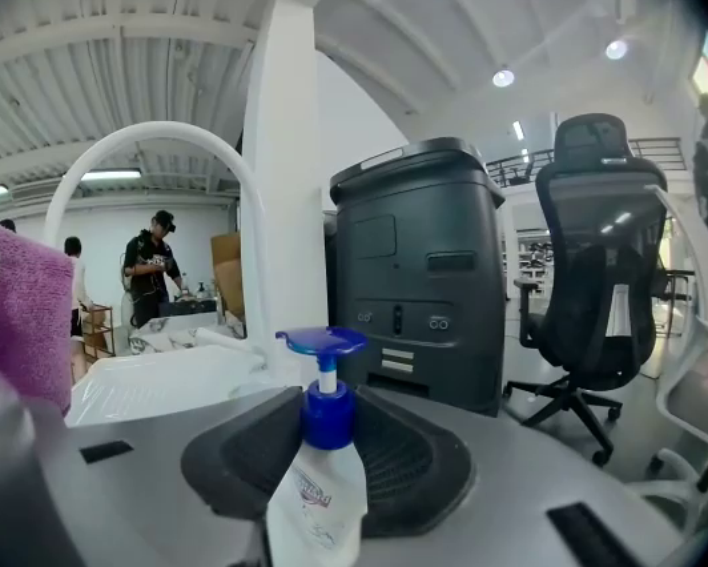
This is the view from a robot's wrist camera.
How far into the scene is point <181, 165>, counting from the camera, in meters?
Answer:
~2.183 meters
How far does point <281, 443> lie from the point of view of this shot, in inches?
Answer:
~3.1 inches
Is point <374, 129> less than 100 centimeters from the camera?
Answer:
no
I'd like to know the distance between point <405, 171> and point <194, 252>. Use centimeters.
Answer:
~370.4 centimeters
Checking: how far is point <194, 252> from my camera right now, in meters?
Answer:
~2.840 meters
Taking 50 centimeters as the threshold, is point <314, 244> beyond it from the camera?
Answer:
yes
